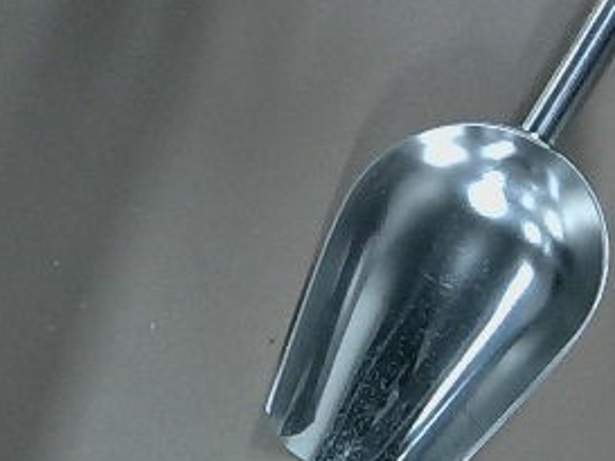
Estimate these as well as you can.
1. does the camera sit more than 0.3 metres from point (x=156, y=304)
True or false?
True
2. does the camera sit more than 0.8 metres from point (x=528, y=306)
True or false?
False
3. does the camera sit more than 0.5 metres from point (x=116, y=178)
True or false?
False
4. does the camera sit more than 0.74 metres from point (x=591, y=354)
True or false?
False
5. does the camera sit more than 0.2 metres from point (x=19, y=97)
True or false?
True
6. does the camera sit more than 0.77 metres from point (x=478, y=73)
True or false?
False
